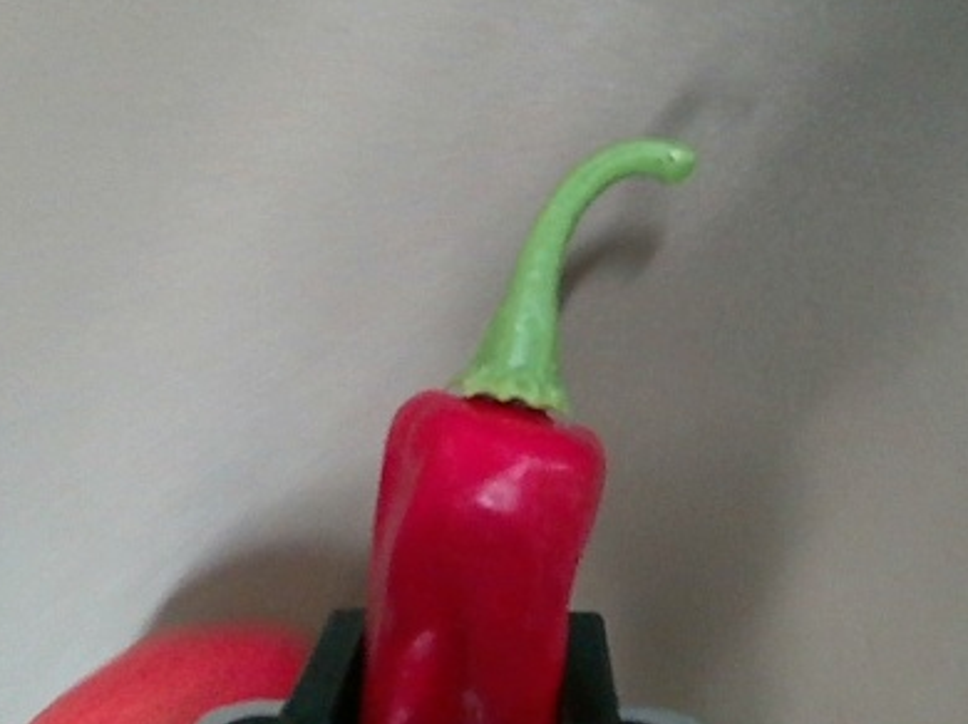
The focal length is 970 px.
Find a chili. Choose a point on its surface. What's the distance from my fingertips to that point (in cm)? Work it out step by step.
Where the fingertips would meet: pixel (463, 703), depth ≈ 16.4 cm
Chili: pixel (470, 655), depth ≈ 13.2 cm
Ahead = object depth - fingertip depth = 13.2 - 16.4 = -3.2 cm
Right of the fingertips ≈ 0.3 cm
Down from the fingertips ≈ -1.9 cm
Distance = √(ahead² + right² + down²) = √((-3.2)² + 0.3² + (-1.9)²) = 3.7 cm
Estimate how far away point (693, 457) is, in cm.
19.9
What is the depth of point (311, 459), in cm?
20.3
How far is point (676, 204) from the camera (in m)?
0.194
